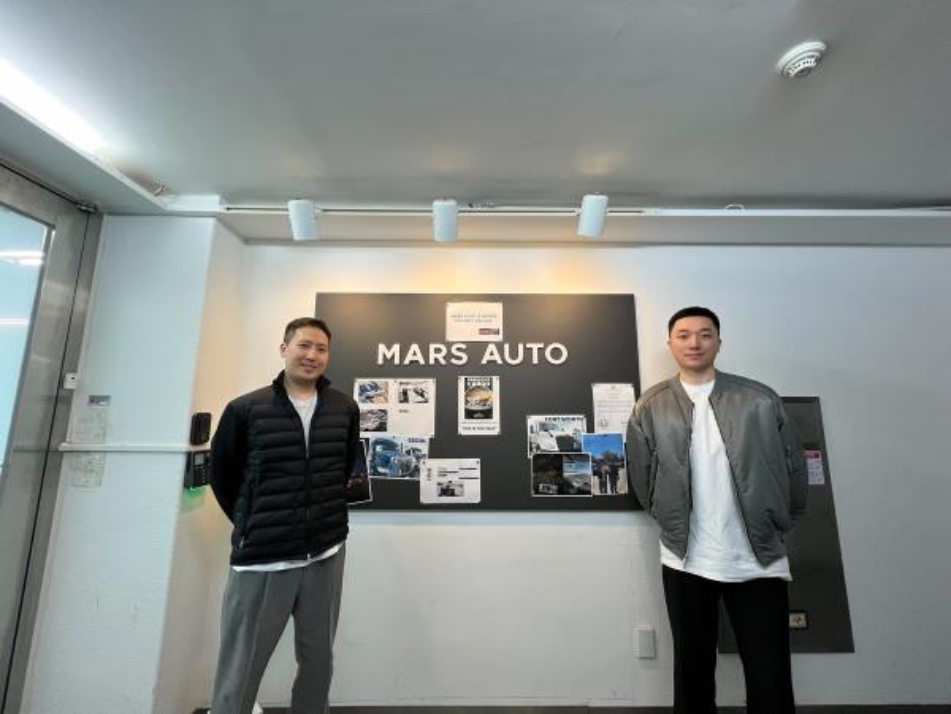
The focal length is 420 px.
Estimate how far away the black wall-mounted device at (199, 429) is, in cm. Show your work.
Edges: (201, 411), (198, 446)
Real size ≈ 16.8 cm
Size in pixels = √((201 - 198)² + (446 - 411)²) = 35 px
Depth = focal length · real size / size in pixels = 420 · 16.8 / 35 = 201.6 cm
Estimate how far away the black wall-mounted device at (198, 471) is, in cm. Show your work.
Edges: (197, 449), (196, 488)
Real size ≈ 18.5 cm
Size in pixels = √((197 - 196)² + (488 - 449)²) = 39 px
Depth = focal length · real size / size in pixels = 420 · 18.5 / 39 = 199.2 cm
